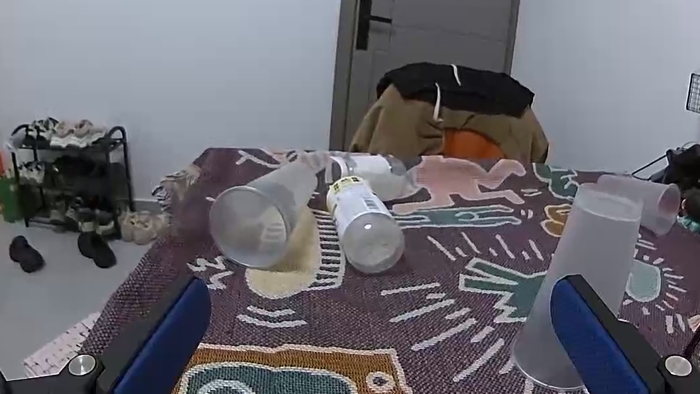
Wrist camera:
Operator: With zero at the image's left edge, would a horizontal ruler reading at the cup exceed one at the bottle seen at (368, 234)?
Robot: Yes.
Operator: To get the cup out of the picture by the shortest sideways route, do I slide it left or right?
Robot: Right.
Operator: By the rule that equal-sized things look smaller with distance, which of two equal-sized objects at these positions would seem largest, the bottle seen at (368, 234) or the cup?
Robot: The cup.
